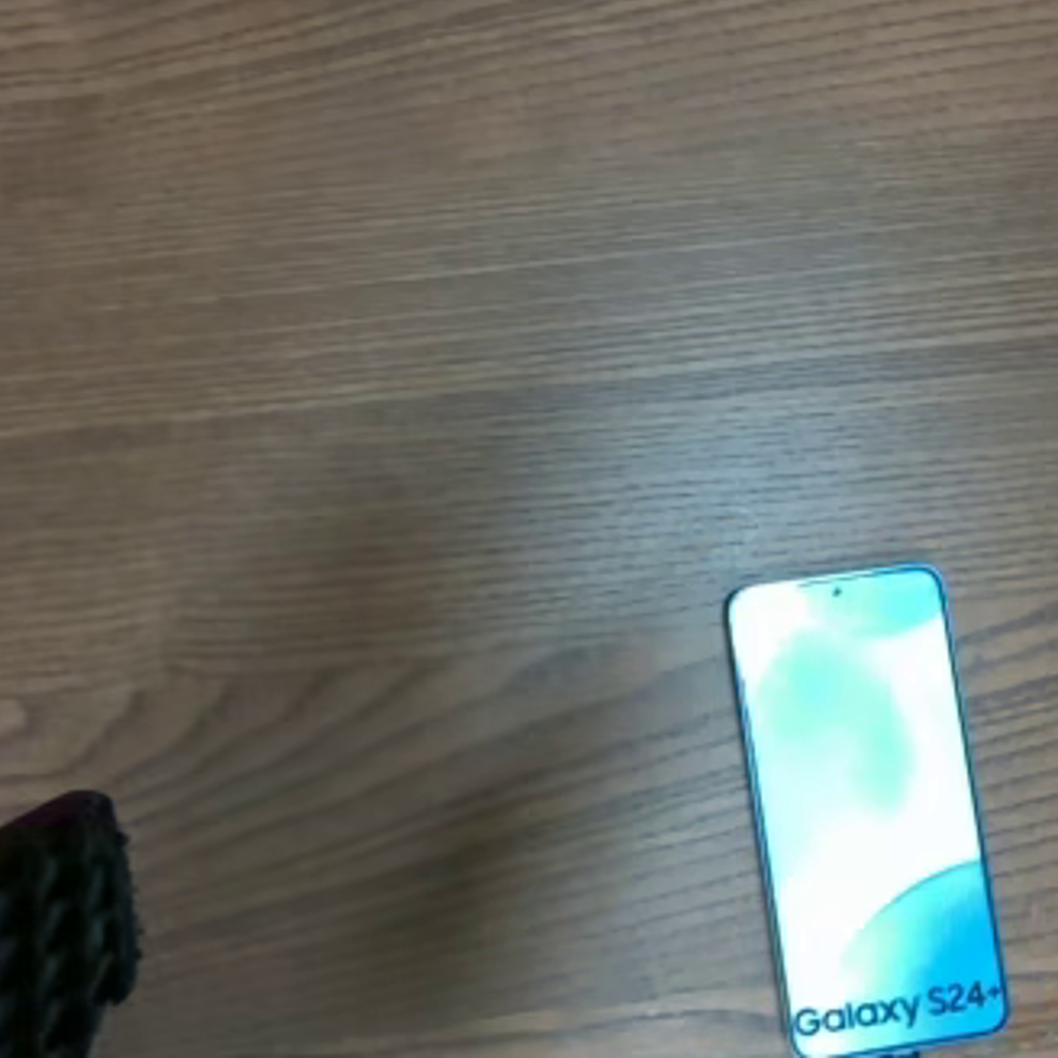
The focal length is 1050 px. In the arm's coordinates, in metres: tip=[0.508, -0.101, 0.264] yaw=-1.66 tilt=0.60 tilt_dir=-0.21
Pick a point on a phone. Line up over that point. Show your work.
Phone: pixel (843, 637)
Spot straight below the gripper: (562, 681)
Error right in the image ≈ 0.094 m
Error up in the image ≈ 0.016 m
Image right, in the arm's axes = (cos(yaw), sin(yaw)) = (cos(-1.66), sin(-1.66)) = (-0.089, -0.996)
Image up, in the arm's axes = (-sin(yaw), cos(yaw)) = (0.996, -0.089)
Move = error right · image right + error up · image up = 0.094 · (-0.089, -0.996) + 0.016 · (0.996, -0.089) = (0.008, -0.095) m
Goal = tip + move = (0.508, -0.101) + (0.008, -0.095) = (0.516, -0.196) m
Length of the move = √(0.008² + (-0.095)²) = 0.095 m
Lined up to begin with (within 0.02 m)? 0.095 ≥ 0.02, so no
